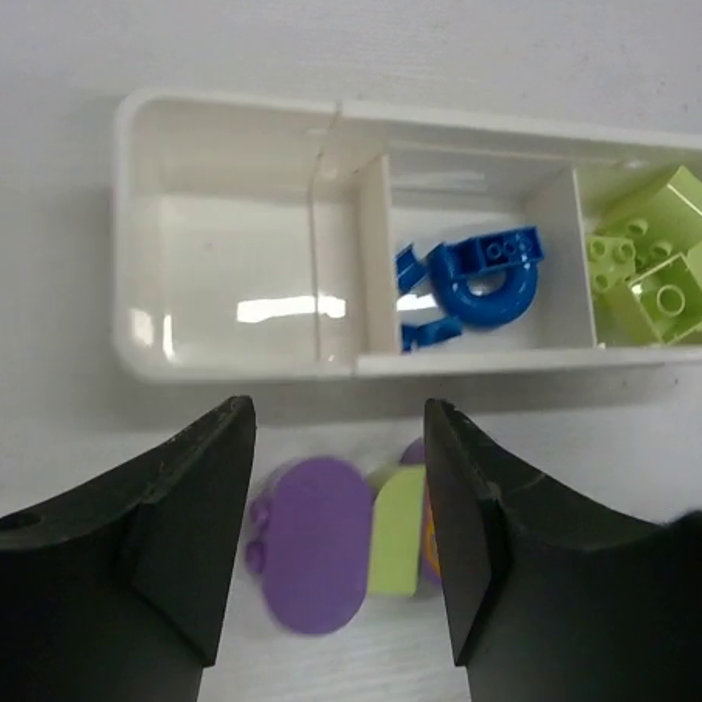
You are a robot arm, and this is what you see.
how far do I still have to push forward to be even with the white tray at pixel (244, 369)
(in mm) 33mm.
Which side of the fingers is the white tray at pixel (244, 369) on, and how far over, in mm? Left 34mm.
